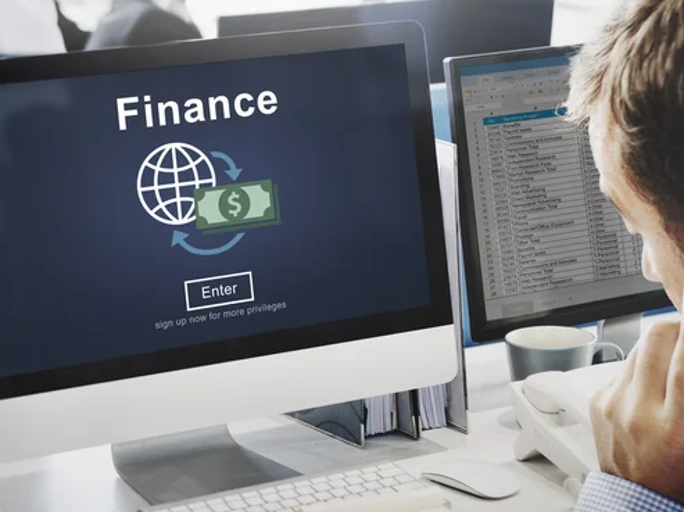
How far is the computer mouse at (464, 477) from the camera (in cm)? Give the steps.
Opposite edges: (424, 469), (517, 492)
True size ~ 10.8 cm
Size in the image = sqrt((517 - 424)**2 + (492 - 469)**2) = 96 px
Focal length ~ 1930 px
Depth = focal length * true size / size in the image = 1930 * 10.8 / 96 = 217.1 cm
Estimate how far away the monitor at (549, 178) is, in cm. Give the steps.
Opposite edges: (519, 50), (570, 324)
True size ~ 35.5 cm
Size in the image = sqrt((570 - 519)**2 + (324 - 50)**2) = 279 px
Depth = focal length * true size / size in the image = 1930 * 35.5 / 279 = 245.6 cm
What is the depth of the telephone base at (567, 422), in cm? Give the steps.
Opposite edges: (580, 367), (580, 482)
True size ~ 13.1 cm
Size in the image = 482 - 367 = 115 px
Depth = focal length * true size / size in the image = 1930 * 13.1 / 115 = 219.9 cm
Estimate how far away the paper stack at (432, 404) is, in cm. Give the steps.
Opposite edges: (431, 386), (434, 429)
True size ~ 5.2 cm
Size in the image = sqrt((434 - 431)**2 + (429 - 386)**2) = 43 px
Depth = focal length * true size / size in the image = 1930 * 5.2 / 43 = 233.4 cm
